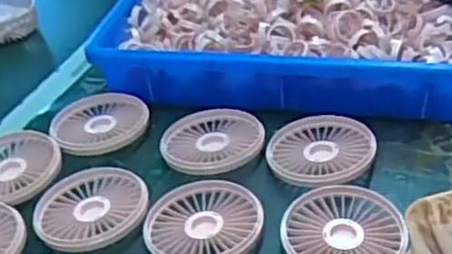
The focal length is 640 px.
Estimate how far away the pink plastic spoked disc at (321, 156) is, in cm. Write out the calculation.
Edges: (266, 158), (377, 143)
Actual size ~ 9.4 cm
Size in the image = sqrt((377 - 266)**2 + (158 - 143)**2) = 112 px
Depth = focal length * actual size / size in the image = 640 * 9.4 / 112 = 53.7 cm
